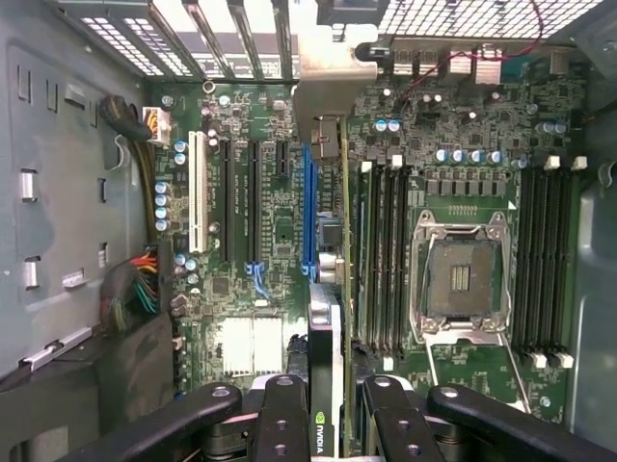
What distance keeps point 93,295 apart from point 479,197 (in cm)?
26.9

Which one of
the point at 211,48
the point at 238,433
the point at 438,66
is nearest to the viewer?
the point at 238,433

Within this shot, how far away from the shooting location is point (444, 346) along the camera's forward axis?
294 mm

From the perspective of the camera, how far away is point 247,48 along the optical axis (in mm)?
218

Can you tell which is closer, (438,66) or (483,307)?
(438,66)

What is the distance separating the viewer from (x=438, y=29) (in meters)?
0.232

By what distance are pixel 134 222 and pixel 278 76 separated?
0.144m

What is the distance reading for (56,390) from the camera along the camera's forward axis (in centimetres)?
15.8

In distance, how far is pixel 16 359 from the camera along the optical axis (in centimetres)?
15.6

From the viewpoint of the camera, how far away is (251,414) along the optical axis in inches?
3.76

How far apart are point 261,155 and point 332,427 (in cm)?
19.8

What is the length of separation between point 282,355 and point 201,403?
208mm

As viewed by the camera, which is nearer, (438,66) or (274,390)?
(274,390)

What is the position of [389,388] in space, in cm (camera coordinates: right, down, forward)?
(2.2, 4.2, 10.3)

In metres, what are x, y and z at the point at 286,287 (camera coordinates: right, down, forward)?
(-0.016, 0.039, 0.289)

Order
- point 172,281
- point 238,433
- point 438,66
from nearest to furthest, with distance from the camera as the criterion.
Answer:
point 238,433 < point 438,66 < point 172,281

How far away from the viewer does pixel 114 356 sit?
0.190 meters

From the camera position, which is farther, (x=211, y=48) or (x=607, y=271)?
(x=607, y=271)

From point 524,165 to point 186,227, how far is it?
0.255 metres

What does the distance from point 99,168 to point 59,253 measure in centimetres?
6.0

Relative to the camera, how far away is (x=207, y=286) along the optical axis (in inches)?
11.31

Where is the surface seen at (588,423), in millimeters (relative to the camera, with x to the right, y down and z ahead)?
(209, 140, 279)

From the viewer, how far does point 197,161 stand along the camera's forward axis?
27.0cm
